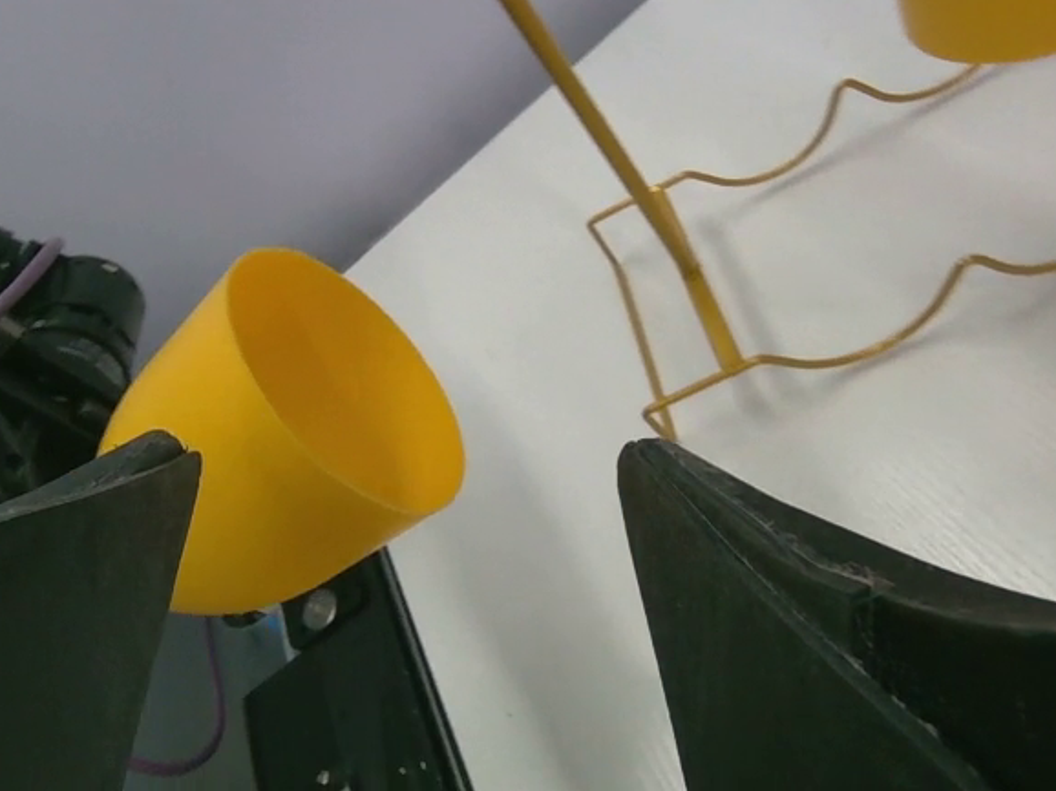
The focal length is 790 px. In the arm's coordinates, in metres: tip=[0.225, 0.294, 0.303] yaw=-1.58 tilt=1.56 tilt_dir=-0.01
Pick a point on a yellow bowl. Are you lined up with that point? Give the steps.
Yellow bowl: at (287, 382)
Spot straight below the gripper: (835, 749)
Gap right in the picture ~ -0.064 m
Gap up in the picture ~ 0.058 m
Picture right, in the arm's axes = (cos(yaw), sin(yaw)) = (cos(-1.58), sin(-1.58)) = (-0.009, -1.000)
Picture up, in the arm's axes = (-sin(yaw), cos(yaw)) = (1.000, -0.009)
Move = gap right * picture right + gap up * picture up = -0.064 * (-0.009, -1.000) + 0.058 * (1.000, -0.009) = (0.059, 0.063) m
Goal = tip + move = (0.225, 0.294) + (0.059, 0.063) = (0.284, 0.357) m
Length of the move = sqrt(0.059**2 + 0.063**2) = 0.086 m
Lined up (within 0.02 m)? 0.086 >= 0.02, so no
